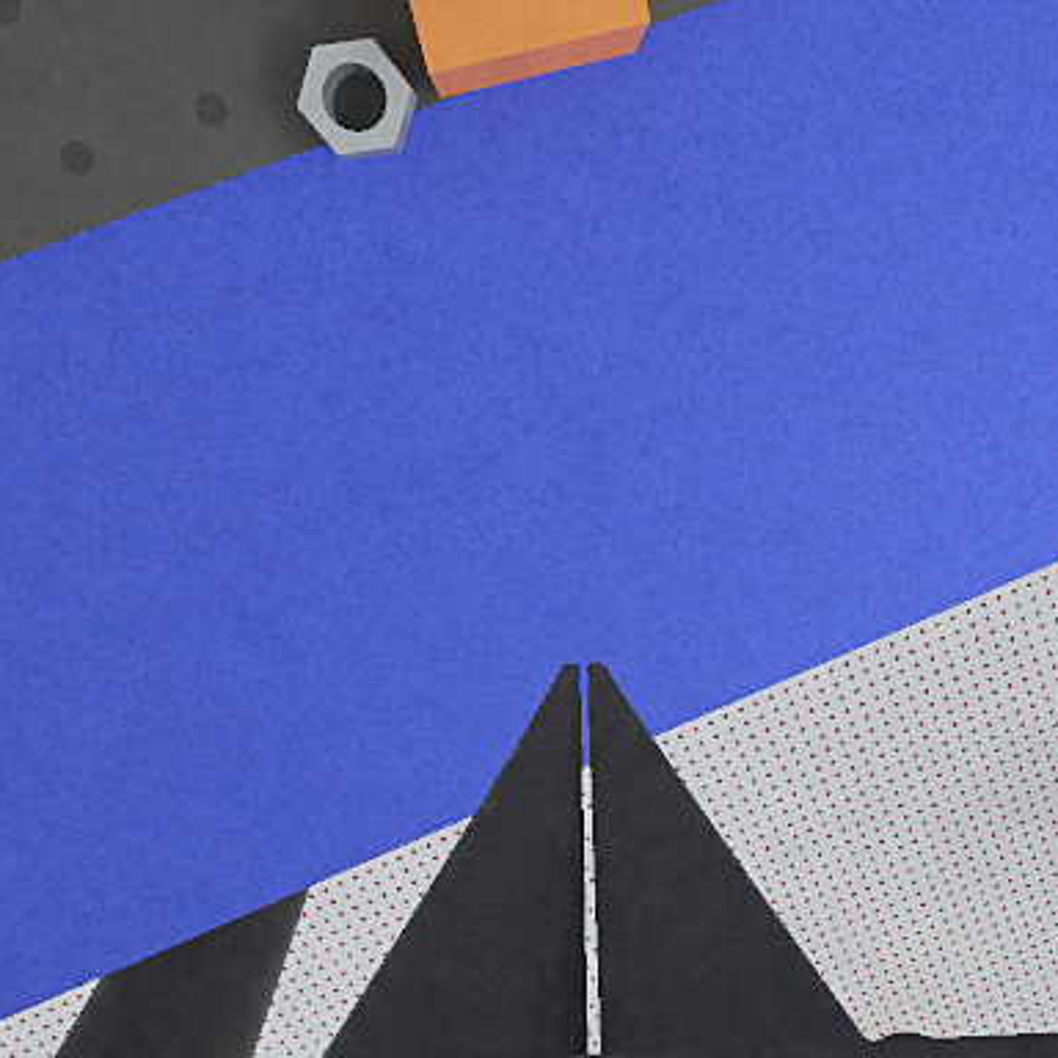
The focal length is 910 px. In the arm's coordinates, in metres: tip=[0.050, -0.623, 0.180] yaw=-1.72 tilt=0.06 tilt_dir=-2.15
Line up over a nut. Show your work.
Nut: pixel (326, 84)
Going straight down, the gripper lands at: (551, 469)
Gap right in the image ≈ -0.055 m
Gap up in the image ≈ 0.107 m
Image right, in the arm's axes = (cos(yaw), sin(yaw)) = (cos(-1.72), sin(-1.72)) = (-0.149, -0.989)
Image up, in the arm's axes = (-sin(yaw), cos(yaw)) = (0.989, -0.149)
Move = gap right · image right + gap up · image up = -0.055 · (-0.149, -0.989) + 0.107 · (0.989, -0.149) = (0.114, 0.038) m
New position = tip + move = (0.050, -0.623) + (0.114, 0.038) = (0.164, -0.585) m
Length of the move = √(0.114² + 0.038²) = 0.120 m
Already lined up (within 0.02 m)? 0.120 ≥ 0.02, so no
